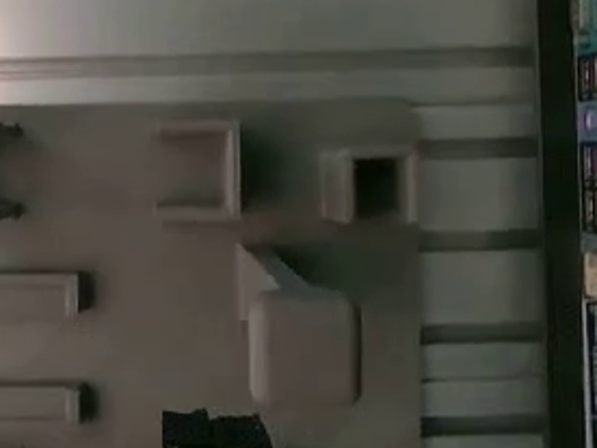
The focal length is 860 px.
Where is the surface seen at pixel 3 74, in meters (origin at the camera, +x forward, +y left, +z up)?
(0.356, 0.128, 0.064)

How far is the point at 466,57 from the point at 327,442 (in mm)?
175

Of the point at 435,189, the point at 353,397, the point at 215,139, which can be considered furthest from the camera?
the point at 435,189

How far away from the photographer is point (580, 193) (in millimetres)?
372

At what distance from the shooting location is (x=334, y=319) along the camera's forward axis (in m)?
0.234

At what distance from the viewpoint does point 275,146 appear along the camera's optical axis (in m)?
0.367

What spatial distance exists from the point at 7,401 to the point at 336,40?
0.677 feet

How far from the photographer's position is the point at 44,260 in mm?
356

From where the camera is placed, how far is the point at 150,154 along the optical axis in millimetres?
358

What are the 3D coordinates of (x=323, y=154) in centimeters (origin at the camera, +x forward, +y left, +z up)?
(37.0, -1.0, 3.0)

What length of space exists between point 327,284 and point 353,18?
115mm

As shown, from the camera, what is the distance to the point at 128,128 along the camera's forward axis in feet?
1.171

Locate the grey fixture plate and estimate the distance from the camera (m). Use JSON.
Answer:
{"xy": [122, 221], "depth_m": 0.359}

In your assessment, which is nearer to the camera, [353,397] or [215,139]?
[353,397]

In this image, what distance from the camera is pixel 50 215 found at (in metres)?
0.355

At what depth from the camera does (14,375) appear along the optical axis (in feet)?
1.171

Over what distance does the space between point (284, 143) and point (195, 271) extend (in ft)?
0.216

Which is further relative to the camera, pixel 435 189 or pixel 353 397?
pixel 435 189
